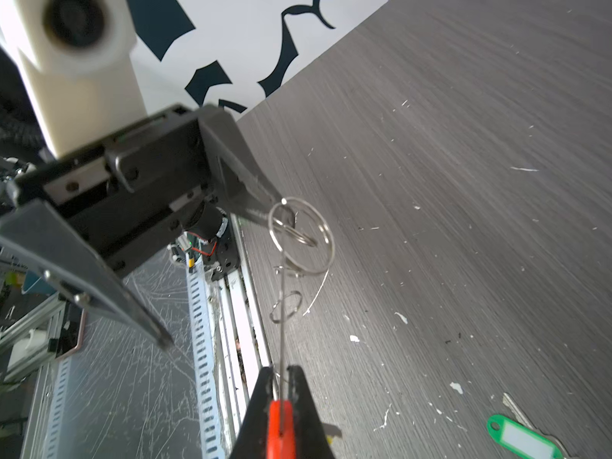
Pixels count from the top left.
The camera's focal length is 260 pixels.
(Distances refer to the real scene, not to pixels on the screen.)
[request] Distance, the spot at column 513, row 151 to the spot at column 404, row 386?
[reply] 289 millimetres
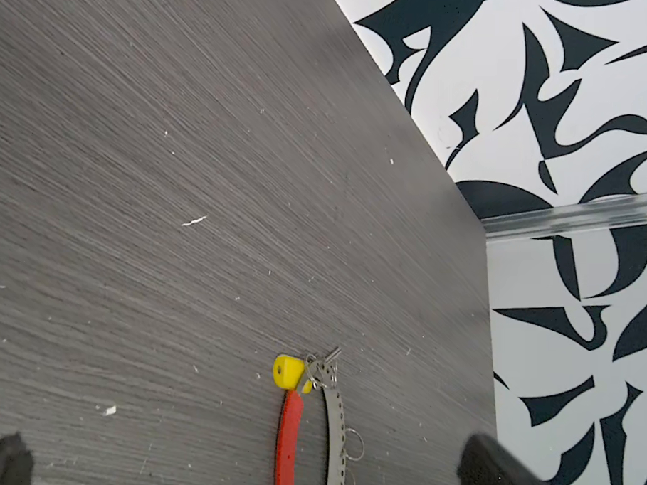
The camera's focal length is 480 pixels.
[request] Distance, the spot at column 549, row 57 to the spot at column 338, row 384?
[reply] 487 millimetres
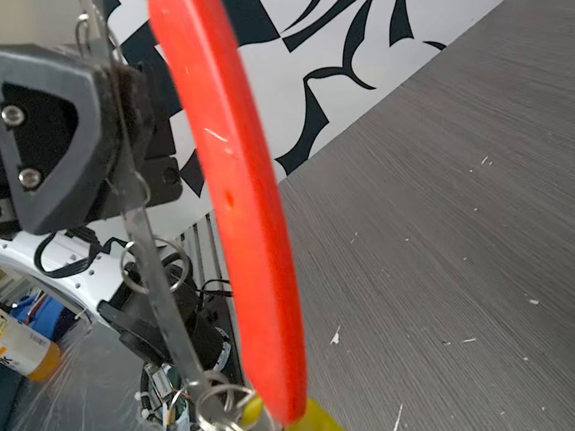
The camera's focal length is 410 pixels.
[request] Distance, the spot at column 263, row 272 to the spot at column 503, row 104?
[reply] 528 millimetres
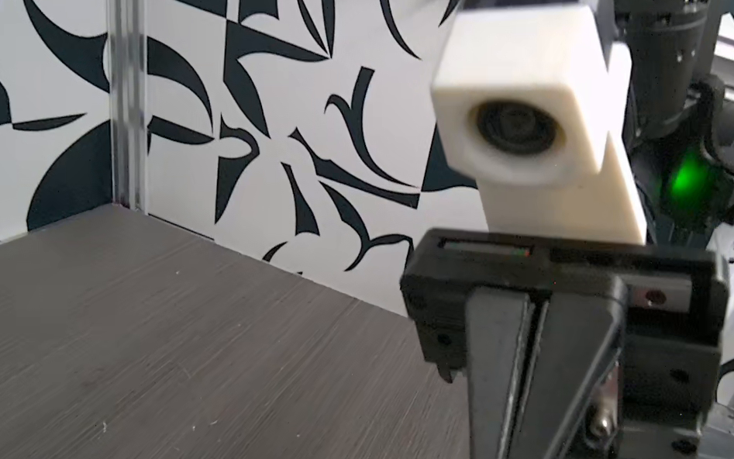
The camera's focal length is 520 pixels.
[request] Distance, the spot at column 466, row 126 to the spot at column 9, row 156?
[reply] 834 millimetres
